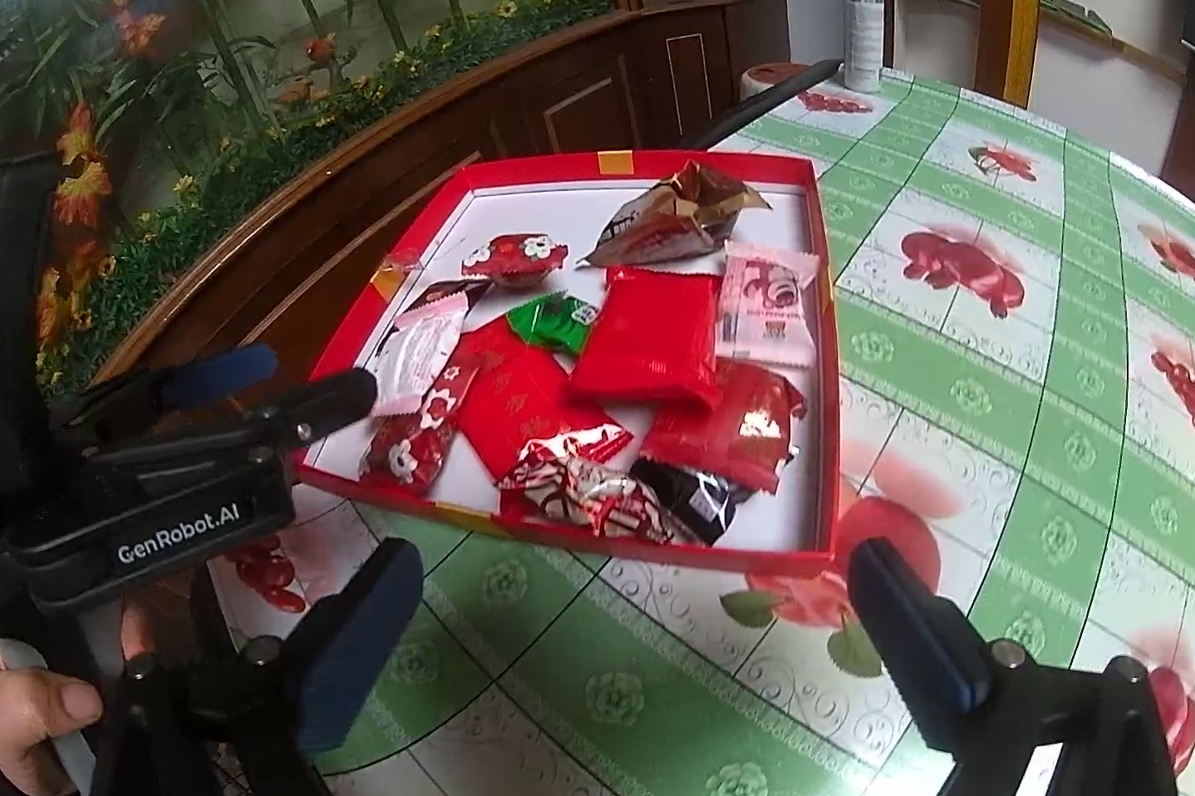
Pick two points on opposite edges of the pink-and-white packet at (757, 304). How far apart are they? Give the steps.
Physical size: about 4.1 cm
Edges: (720, 300), (804, 309)
Apparent size = sqrt((804 - 720)^2 + (309 - 300)^2) = 84 px
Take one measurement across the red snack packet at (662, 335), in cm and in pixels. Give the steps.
Physical size: about 5.2 cm
Edges: (591, 331), (714, 339)
Apparent size = sqrt((714 - 591)^2 + (339 - 331)^2) = 123 px
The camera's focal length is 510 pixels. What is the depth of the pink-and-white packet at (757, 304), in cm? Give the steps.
Distance from the camera = focal length * physical size / apparent size = 510 * 4.1 / 84 = 24.9 cm
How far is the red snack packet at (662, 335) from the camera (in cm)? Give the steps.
Distance from the camera = focal length * physical size / apparent size = 510 * 5.2 / 123 = 21.6 cm
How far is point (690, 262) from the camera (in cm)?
28.4
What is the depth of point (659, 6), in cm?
104.3
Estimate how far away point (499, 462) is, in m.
0.209
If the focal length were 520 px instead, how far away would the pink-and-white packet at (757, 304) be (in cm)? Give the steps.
Distance from the camera = focal length * physical size / apparent size = 520 * 4.1 / 84 = 25.4 cm
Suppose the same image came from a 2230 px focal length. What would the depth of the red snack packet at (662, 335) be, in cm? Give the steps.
Distance from the camera = focal length * physical size / apparent size = 2230 * 5.2 / 123 = 94.3 cm
